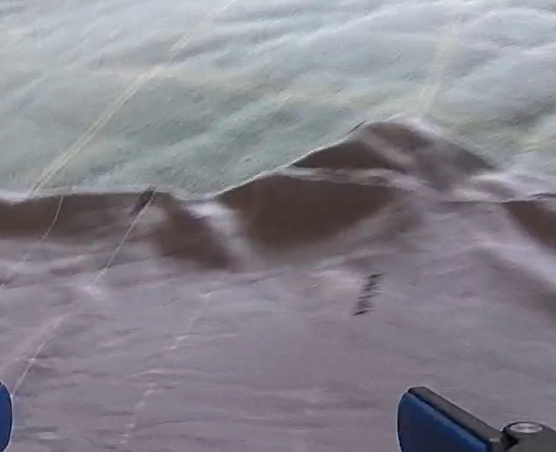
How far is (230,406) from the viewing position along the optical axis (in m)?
0.194

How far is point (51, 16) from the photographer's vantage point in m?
0.454

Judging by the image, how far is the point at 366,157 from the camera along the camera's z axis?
0.248 m

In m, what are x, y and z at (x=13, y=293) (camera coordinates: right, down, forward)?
(-0.111, 0.028, 0.236)

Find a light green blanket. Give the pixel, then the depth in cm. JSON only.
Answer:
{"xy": [187, 59], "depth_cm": 35.9}

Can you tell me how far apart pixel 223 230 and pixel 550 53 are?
23.0 centimetres

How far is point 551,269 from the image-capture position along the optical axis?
0.211m

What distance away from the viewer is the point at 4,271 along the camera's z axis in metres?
0.244

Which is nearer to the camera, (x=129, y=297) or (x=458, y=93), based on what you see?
(x=129, y=297)

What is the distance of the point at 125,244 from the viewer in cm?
24.9

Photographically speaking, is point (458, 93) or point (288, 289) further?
point (458, 93)

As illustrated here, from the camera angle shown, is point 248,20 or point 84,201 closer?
point 84,201

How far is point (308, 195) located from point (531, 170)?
0.108 m

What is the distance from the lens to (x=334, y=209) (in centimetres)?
24.2

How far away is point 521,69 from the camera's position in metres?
0.318

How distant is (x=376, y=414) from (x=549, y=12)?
1.035ft

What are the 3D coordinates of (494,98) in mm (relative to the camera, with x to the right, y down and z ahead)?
(115, -67, 300)

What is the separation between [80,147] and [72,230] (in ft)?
0.228
